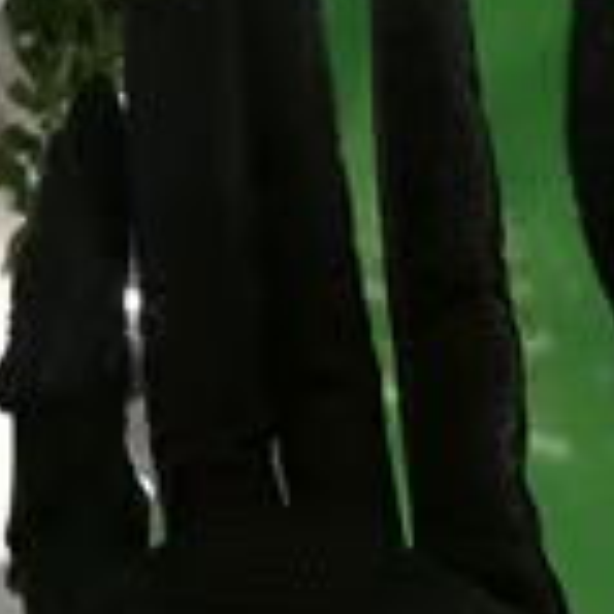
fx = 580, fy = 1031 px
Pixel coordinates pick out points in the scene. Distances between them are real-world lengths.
Distance (point x=539, y=100, point x=7, y=100) - 83.6in
point x=585, y=291 depth value - 44.5in
direct distance point x=549, y=193–point x=595, y=492 - 13.2in
d_depth(point x=7, y=100, point x=363, y=110) - 45.6in
distance camera to point x=549, y=193 - 44.7in
point x=539, y=100 camera depth - 44.3in
straight-line distance point x=585, y=291 to point x=497, y=131 - 9.4in
sensor-to-point x=595, y=492 distance - 44.9in
